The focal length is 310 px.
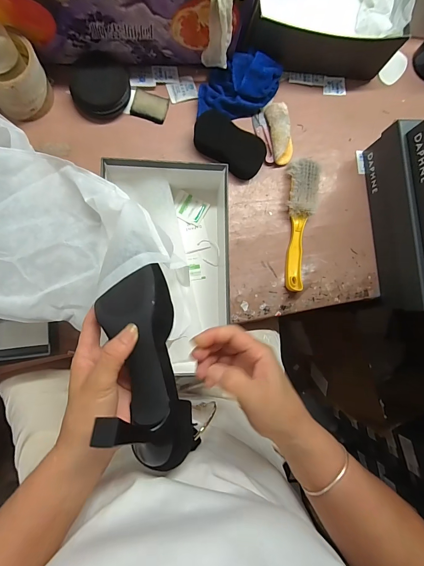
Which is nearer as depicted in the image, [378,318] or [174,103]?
[174,103]

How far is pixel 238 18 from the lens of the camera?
1.482 ft

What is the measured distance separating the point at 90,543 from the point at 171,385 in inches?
4.98

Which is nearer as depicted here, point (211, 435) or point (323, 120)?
point (211, 435)

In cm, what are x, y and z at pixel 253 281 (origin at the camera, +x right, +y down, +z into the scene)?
(7.0, -0.3, 51.9)

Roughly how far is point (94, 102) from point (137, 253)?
32.6cm

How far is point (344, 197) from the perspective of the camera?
0.559 m

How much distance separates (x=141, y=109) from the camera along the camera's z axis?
512 millimetres

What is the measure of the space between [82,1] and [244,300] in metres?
0.473

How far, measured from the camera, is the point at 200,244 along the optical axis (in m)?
0.508

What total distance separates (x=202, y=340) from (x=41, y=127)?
1.482ft

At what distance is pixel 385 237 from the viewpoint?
0.529m

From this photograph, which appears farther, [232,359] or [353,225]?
[353,225]

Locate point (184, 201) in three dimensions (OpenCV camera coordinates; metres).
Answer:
(-0.046, -0.136, 0.507)

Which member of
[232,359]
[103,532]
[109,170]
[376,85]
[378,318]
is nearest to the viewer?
[103,532]

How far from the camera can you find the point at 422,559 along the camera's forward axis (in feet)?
0.942

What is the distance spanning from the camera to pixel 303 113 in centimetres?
56.1

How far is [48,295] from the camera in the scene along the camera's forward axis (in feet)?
1.209

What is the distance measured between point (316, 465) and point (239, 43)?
601 millimetres

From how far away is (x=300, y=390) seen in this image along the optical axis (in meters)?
1.240

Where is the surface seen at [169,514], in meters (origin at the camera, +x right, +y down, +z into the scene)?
(-0.034, 0.188, 0.250)

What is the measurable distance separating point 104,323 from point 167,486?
162 mm

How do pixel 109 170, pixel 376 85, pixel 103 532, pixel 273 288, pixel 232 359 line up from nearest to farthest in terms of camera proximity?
1. pixel 103 532
2. pixel 232 359
3. pixel 109 170
4. pixel 273 288
5. pixel 376 85
